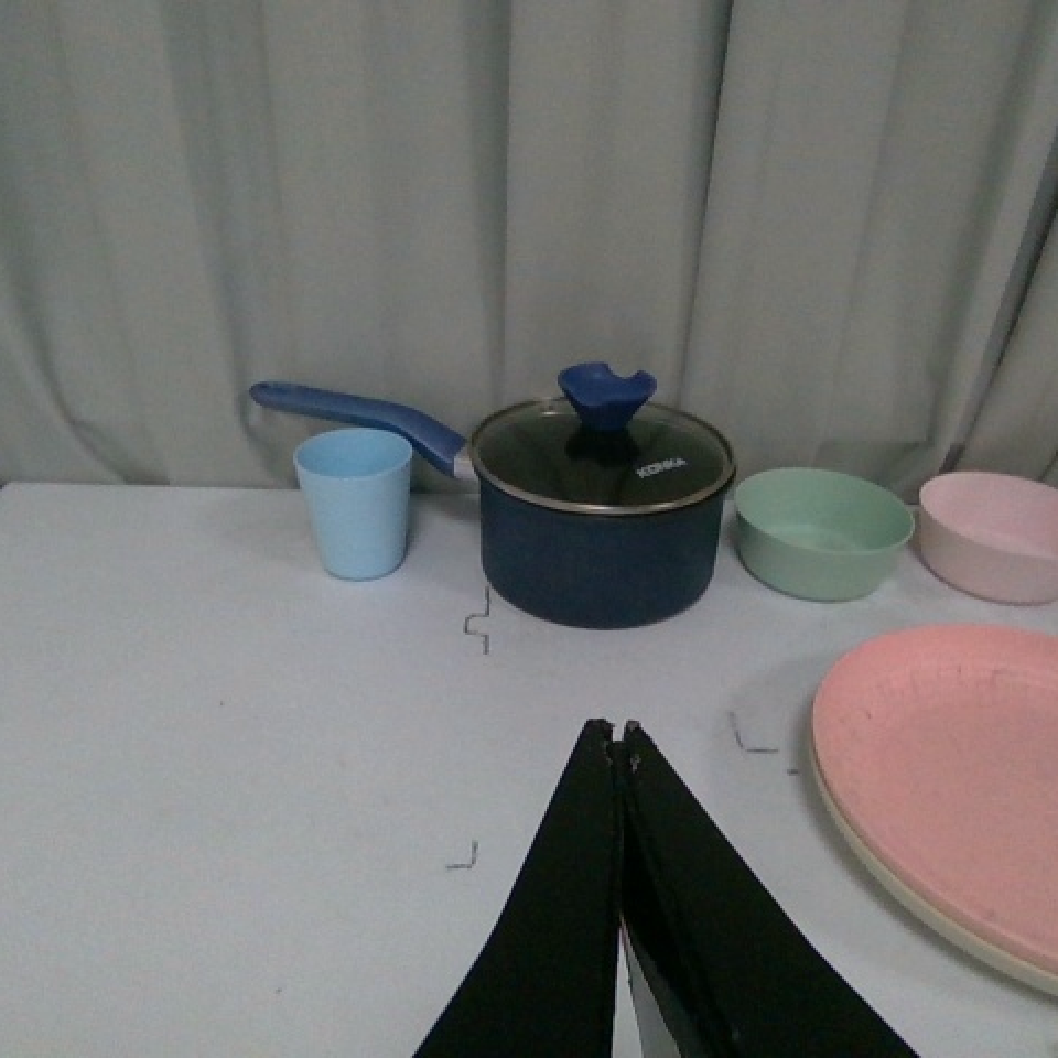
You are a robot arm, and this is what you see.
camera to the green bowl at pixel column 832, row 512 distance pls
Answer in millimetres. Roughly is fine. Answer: The green bowl at pixel column 832, row 512 sits about 643 mm away.
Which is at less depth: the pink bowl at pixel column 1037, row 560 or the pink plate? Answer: Looks like the pink plate.
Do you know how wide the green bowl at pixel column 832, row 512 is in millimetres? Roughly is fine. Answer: Roughly 114 mm.
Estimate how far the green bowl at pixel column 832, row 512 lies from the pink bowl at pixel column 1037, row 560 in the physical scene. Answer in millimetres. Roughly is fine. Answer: Roughly 137 mm.
